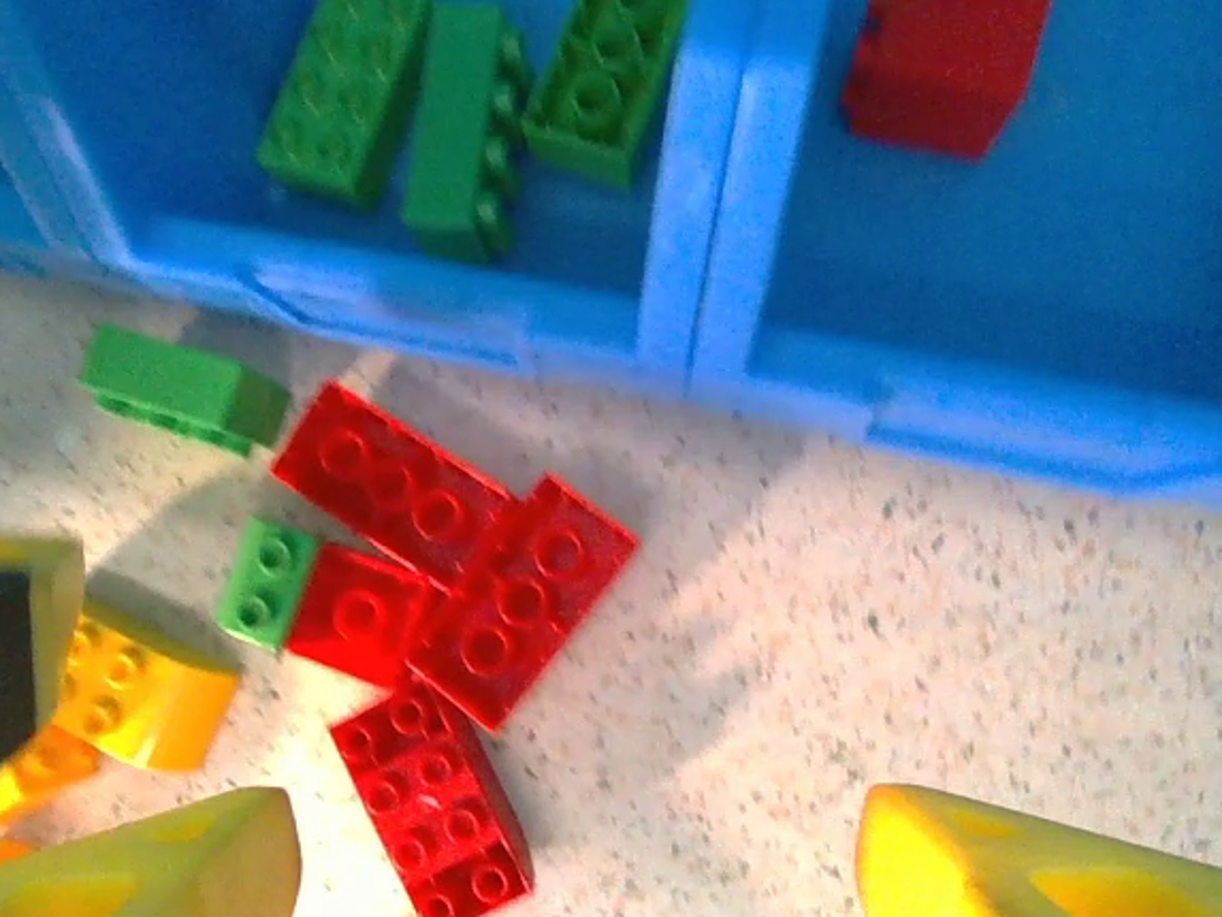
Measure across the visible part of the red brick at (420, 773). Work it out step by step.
Physical span: about 6.1 cm
Edges: (384, 700), (489, 910)
Apparent span = sqrt((489 - 384)^2 + (910 - 700)^2) = 235 px
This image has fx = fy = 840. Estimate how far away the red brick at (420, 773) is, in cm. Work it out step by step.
Depth = focal length * physical span / apparent span = 840 * 6.1 / 235 = 21.8 cm
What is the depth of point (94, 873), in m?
0.070
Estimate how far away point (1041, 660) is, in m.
0.224
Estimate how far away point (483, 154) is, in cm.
22.4
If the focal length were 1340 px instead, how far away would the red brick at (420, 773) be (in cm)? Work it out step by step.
Depth = focal length * physical span / apparent span = 1340 * 6.1 / 235 = 34.8 cm
